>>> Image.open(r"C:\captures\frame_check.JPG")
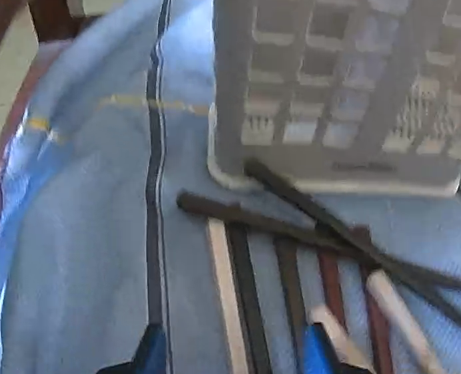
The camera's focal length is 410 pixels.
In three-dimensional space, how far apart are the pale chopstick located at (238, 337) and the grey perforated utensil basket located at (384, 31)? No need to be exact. 5 inches
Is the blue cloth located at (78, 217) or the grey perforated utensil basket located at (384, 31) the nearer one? The grey perforated utensil basket
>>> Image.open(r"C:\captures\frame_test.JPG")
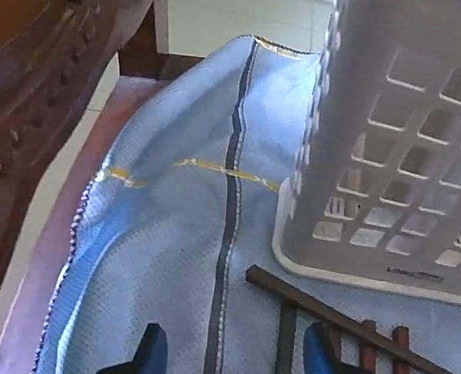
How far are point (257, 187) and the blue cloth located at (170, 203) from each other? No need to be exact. 2 inches
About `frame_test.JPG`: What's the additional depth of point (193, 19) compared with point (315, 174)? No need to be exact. 40 inches
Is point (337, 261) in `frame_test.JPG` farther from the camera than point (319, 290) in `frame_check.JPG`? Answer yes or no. Yes
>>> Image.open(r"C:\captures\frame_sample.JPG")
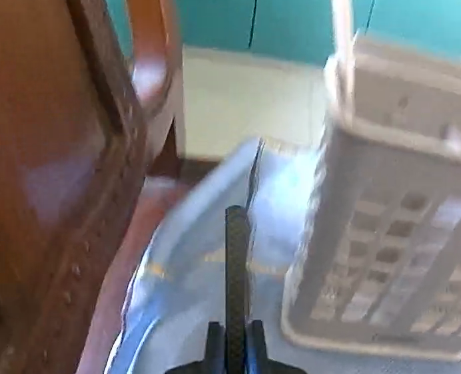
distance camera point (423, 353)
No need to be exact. 9 inches
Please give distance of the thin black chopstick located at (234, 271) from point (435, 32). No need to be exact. 61 inches
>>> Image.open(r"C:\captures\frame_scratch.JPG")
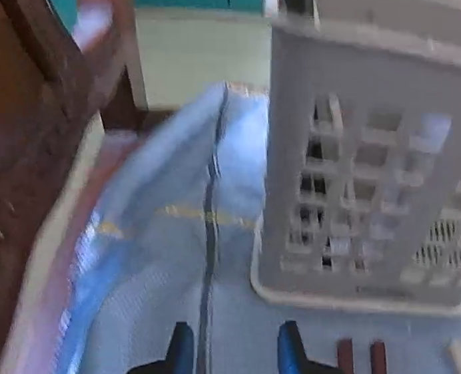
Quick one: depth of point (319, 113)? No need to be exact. 5 inches
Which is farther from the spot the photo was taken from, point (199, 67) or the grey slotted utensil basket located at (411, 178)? Point (199, 67)
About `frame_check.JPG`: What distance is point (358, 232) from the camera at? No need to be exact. 7 inches
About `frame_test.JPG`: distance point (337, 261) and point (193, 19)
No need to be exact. 45 inches
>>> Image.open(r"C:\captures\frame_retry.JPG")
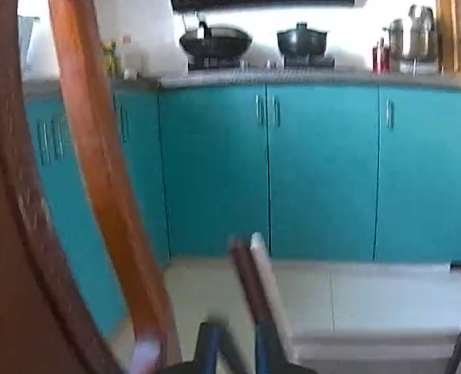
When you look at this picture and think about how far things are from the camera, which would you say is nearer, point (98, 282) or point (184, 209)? Point (98, 282)
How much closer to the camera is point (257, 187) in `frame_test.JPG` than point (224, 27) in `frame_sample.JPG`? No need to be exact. 50 inches
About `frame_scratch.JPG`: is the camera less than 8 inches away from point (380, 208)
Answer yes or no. Yes
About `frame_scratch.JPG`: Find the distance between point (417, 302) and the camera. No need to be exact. 8 inches
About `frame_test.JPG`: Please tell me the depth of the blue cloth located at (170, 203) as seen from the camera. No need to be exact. 8 inches
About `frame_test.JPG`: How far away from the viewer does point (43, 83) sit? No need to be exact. 6 inches
